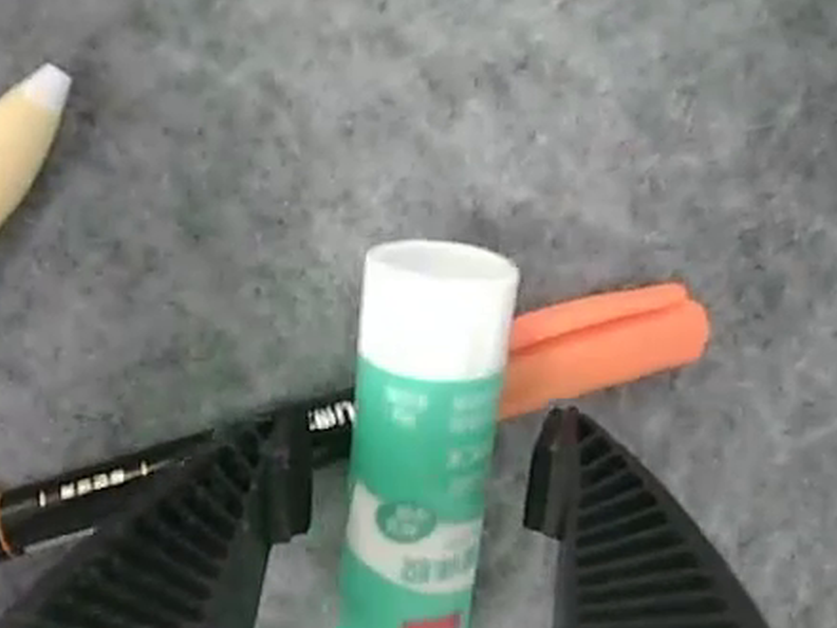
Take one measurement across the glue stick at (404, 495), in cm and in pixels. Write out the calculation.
Real size: about 2.0 cm
Edges: (350, 489), (484, 505)
Apparent size = sqrt((484 - 350)^2 + (505 - 489)^2) = 135 px
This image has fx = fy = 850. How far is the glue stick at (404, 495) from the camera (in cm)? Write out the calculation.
Distance from the camera = focal length * real size / apparent size = 850 * 2.0 / 135 = 12.6 cm
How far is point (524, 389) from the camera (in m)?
0.139
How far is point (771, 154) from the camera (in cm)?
15.3
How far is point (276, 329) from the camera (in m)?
0.144
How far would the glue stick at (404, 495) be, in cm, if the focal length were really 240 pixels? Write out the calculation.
Distance from the camera = focal length * real size / apparent size = 240 * 2.0 / 135 = 3.6 cm
